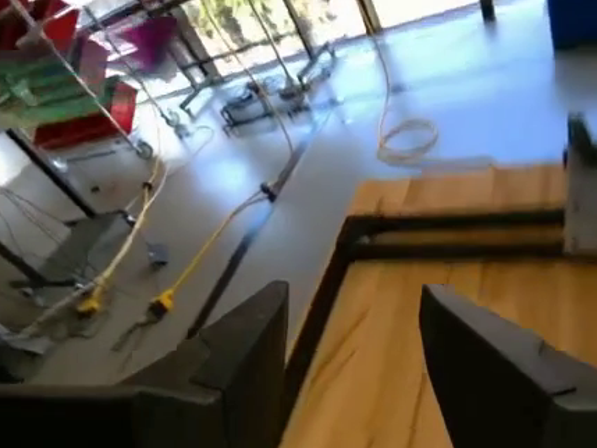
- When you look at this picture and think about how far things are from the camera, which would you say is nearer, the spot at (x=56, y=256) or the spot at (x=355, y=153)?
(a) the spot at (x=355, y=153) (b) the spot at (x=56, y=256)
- (a)
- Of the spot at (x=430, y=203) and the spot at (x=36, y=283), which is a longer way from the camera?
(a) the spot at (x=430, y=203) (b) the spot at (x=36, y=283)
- (b)
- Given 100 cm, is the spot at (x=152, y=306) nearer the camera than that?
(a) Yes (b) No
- (b)
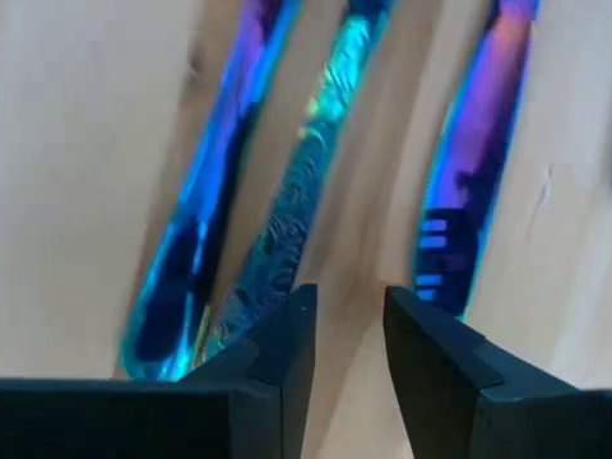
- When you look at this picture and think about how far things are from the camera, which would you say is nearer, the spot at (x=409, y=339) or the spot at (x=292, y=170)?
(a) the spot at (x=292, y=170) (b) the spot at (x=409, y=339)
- (b)
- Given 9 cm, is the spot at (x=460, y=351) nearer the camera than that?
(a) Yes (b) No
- (a)
